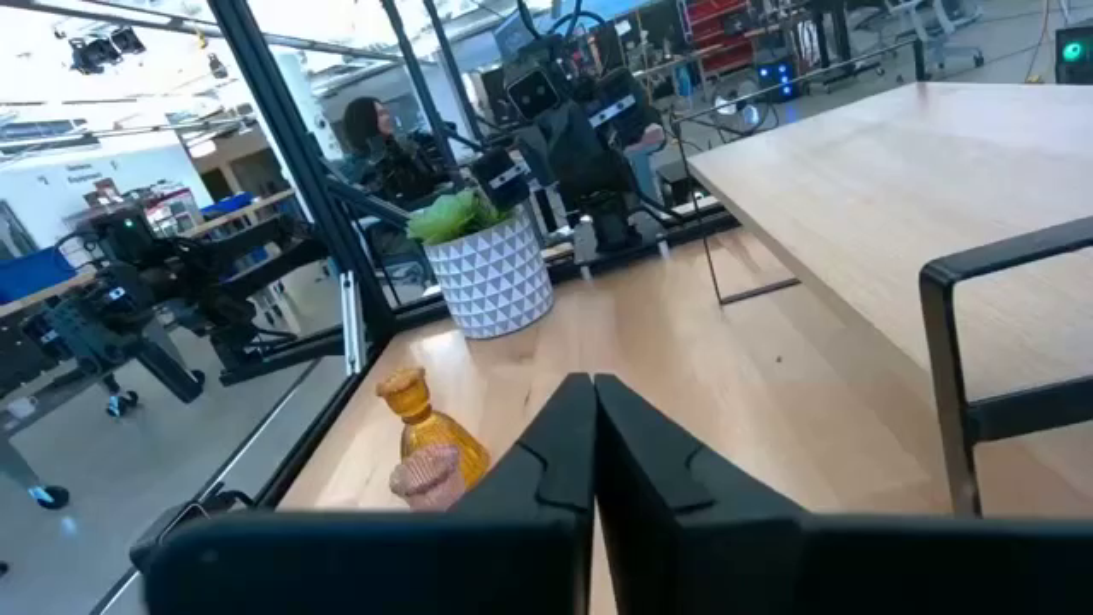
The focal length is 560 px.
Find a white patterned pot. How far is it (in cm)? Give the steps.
Pixel: (487, 265)
Edges: (476, 234), (515, 331)
Apparent size = √((515 - 476)² + (331 - 234)²) = 105 px
Real size ≈ 12.0 cm
Distance = focal length × real size / apparent size = 560 × 12.0 / 105 = 64.0 cm
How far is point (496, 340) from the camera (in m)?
0.65
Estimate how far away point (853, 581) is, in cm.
3.5
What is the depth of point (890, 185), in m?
0.26
